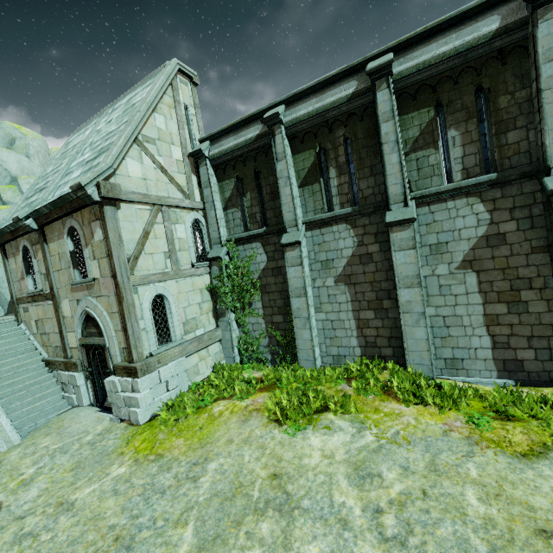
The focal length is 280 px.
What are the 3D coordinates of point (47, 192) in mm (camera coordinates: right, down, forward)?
(-9068, -3330, 10930)

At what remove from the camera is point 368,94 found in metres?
8.70

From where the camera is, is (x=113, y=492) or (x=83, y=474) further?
(x=83, y=474)

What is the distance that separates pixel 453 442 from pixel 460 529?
1.77 m

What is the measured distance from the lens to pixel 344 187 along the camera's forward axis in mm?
9664

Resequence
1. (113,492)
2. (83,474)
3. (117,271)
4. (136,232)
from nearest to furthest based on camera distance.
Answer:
(113,492) → (83,474) → (117,271) → (136,232)

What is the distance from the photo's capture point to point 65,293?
1052 centimetres

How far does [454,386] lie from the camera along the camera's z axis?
7.09m

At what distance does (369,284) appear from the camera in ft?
30.9

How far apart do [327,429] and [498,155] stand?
855 cm

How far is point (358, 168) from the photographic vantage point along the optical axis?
9336 millimetres

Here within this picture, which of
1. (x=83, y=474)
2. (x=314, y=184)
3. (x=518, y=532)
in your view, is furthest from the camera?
(x=314, y=184)

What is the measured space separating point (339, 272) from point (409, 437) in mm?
5446

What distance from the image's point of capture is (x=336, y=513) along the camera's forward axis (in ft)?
15.3

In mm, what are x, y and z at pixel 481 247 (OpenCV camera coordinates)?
(5830, -822, 7855)

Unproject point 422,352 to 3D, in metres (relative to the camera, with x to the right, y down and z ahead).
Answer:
(4.35, 2.26, 8.27)

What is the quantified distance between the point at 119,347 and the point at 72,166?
8.01 m

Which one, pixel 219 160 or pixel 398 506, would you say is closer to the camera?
pixel 398 506

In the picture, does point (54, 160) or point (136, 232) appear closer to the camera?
point (136, 232)

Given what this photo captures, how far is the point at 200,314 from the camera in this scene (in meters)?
11.6

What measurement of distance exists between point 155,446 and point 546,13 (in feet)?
47.6

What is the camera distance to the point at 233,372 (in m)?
10.3

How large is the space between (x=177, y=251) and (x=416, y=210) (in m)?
8.64
